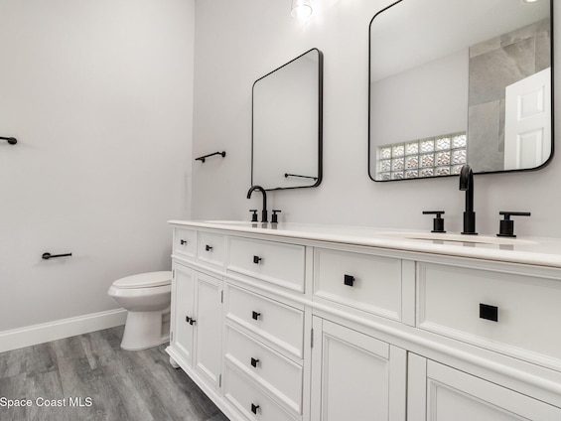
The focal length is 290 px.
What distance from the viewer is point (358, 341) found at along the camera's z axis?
2.61 ft

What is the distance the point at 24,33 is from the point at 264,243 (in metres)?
2.33

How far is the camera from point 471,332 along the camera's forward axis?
0.60 metres

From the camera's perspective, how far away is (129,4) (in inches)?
95.2

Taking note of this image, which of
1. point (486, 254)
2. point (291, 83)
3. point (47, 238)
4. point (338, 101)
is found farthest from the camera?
point (47, 238)

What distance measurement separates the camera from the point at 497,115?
969 millimetres

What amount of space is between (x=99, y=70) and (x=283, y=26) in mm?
1522

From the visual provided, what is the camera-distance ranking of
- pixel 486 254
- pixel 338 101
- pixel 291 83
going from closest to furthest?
pixel 486 254 → pixel 338 101 → pixel 291 83

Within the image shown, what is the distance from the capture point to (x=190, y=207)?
2.77m

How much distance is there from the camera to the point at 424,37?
1164 millimetres

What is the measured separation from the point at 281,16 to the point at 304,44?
1.08ft

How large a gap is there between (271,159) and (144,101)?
1.42 metres

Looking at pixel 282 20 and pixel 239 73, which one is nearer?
pixel 282 20

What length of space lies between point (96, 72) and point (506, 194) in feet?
8.97

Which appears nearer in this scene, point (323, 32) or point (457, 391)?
point (457, 391)

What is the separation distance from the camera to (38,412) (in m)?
1.38

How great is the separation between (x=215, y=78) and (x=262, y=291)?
200 cm

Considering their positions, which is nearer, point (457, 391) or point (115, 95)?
point (457, 391)

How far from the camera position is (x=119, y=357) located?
189cm

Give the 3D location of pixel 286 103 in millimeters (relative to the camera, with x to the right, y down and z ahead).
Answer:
(35, -644, 1776)

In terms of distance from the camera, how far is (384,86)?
126 cm

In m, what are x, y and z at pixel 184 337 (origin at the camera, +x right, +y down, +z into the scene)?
(-0.54, 0.71, 1.63)

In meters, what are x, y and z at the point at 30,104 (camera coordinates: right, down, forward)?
(-1.74, -0.73, 2.03)
